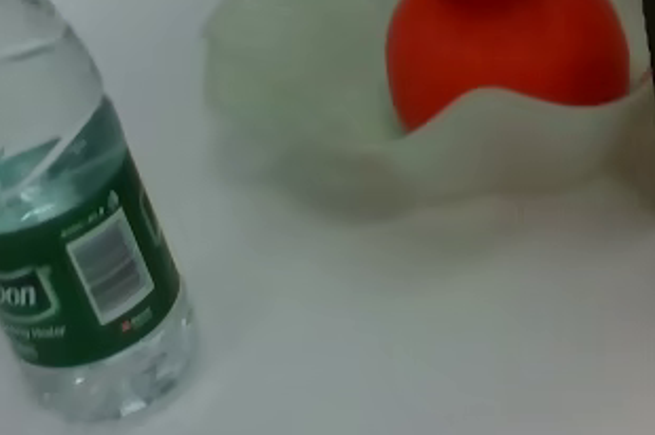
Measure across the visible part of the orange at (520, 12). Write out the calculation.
True size ≈ 7.6 cm
Edges: (389, 30), (609, 1)
Size in the image = √((609 - 389)² + (30 - 1)²) = 222 px
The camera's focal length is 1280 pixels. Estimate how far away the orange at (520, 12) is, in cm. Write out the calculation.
Depth = focal length × true size / size in the image = 1280 × 7.6 / 222 = 43.8 cm
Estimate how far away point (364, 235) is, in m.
0.447
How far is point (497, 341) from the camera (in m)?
0.383
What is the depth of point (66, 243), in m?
0.363
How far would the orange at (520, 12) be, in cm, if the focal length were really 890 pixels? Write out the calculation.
Depth = focal length × true size / size in the image = 890 × 7.6 / 222 = 30.5 cm
